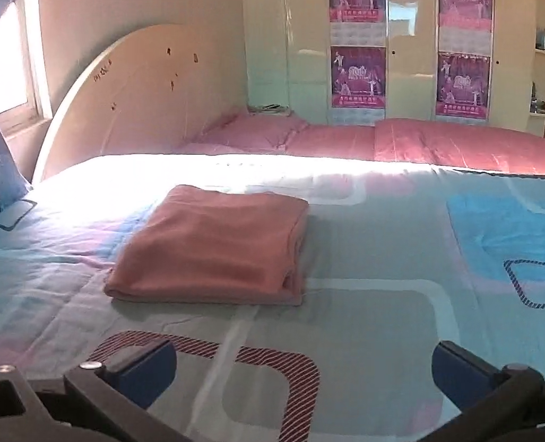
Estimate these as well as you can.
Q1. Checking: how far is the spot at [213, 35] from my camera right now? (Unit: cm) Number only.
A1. 227.4

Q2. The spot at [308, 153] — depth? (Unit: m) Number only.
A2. 1.871

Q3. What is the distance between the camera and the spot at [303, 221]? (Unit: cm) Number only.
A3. 62.4

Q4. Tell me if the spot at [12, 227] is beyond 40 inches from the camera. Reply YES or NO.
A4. NO.

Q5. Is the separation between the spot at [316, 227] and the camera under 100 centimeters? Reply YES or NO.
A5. YES.

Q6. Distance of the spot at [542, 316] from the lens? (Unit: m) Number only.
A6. 0.399

